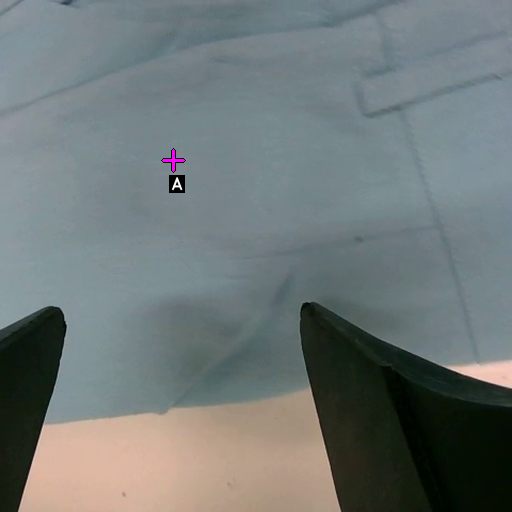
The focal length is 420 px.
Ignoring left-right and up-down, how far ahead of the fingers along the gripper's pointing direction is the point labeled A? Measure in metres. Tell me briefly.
Around 0.099 m to go.

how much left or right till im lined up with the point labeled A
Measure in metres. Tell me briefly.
Roughly 0.006 m to the left.

